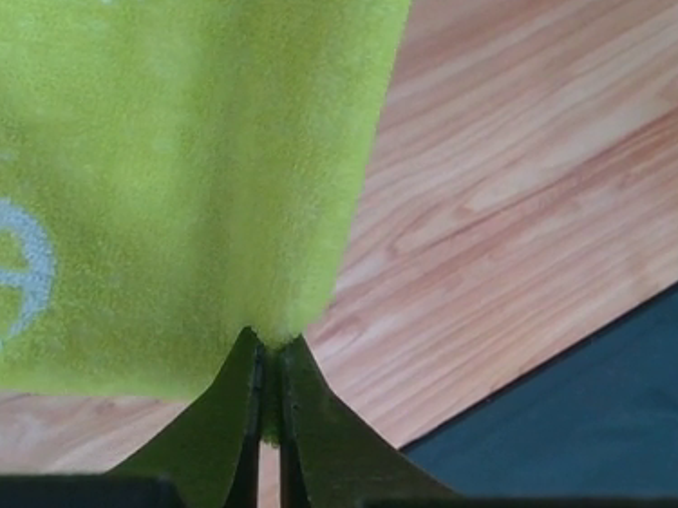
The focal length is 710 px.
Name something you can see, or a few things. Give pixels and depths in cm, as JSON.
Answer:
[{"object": "yellow towel", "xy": [138, 89], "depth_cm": 14.9}]

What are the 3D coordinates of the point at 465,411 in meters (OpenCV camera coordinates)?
(0.044, 0.055, 0.252)

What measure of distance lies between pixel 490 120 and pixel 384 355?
7.8 cm

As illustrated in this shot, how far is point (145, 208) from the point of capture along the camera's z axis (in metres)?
0.153

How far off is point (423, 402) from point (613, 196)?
9.2 cm

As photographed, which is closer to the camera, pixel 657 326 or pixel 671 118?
pixel 671 118

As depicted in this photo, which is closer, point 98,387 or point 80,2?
point 80,2

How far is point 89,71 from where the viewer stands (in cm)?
14.5

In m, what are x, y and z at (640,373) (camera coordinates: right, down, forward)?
(0.115, 0.046, 0.279)

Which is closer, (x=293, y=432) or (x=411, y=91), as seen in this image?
(x=293, y=432)

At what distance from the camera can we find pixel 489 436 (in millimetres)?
258

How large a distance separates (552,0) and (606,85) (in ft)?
0.115

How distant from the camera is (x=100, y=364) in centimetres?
15.8

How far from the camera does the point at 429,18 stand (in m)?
0.184

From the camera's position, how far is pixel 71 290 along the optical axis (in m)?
0.154

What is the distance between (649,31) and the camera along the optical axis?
8.53 inches

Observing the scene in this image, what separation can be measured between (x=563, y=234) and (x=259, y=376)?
14.9 cm

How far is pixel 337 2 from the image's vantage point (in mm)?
131
